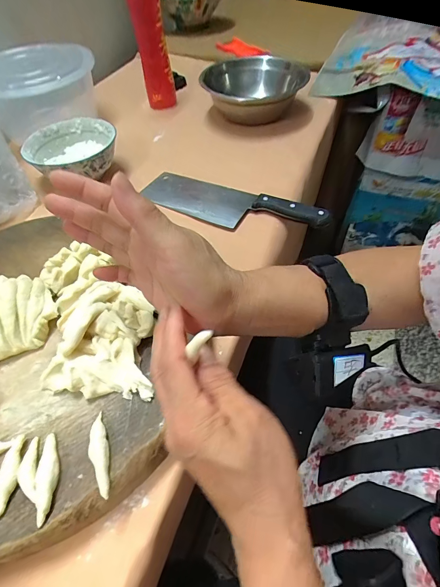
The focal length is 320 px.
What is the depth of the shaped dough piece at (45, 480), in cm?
23.7
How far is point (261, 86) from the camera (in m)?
0.574
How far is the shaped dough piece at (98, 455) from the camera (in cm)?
24.4
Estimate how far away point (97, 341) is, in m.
0.276
